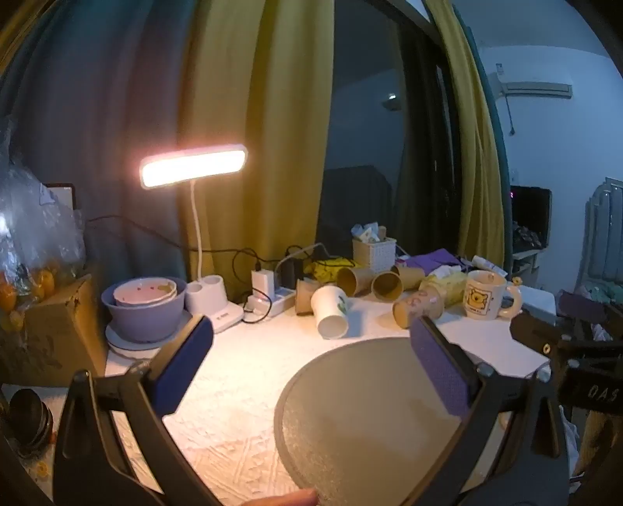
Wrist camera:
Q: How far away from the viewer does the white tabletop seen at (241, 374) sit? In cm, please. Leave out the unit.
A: 29.5
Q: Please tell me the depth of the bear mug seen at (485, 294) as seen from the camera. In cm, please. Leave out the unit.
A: 37.8
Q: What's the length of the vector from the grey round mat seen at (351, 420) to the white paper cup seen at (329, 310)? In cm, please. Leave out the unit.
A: 20.0
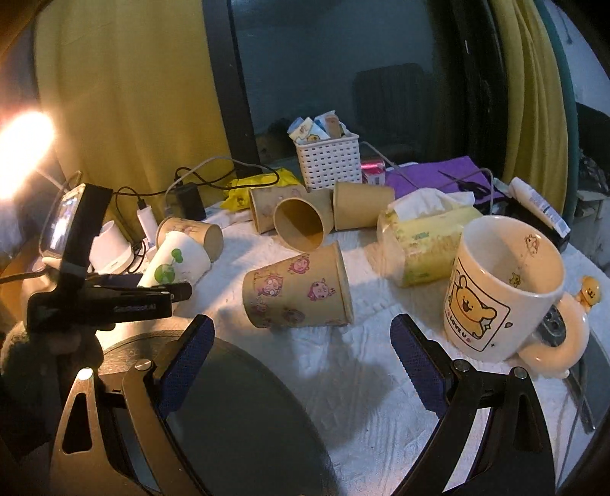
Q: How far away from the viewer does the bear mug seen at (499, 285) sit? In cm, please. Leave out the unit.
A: 10.1
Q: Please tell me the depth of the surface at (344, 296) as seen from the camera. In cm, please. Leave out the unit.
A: 16.0
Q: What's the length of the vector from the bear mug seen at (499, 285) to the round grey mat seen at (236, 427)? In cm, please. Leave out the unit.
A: 19.8
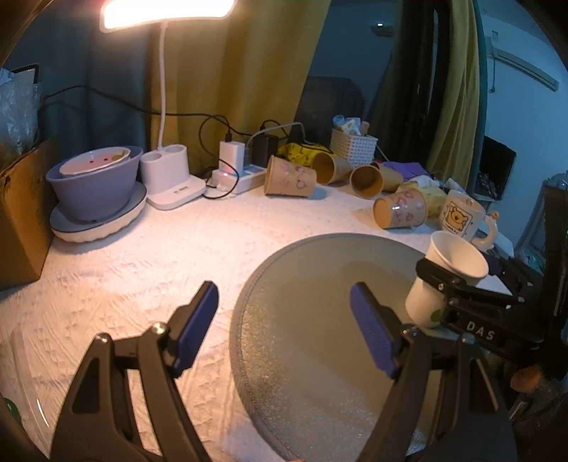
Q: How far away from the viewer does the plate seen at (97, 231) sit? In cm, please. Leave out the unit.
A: 19.9
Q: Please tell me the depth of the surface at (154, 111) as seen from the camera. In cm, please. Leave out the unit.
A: 26.9
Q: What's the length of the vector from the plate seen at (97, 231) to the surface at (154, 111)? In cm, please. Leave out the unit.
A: 20.7
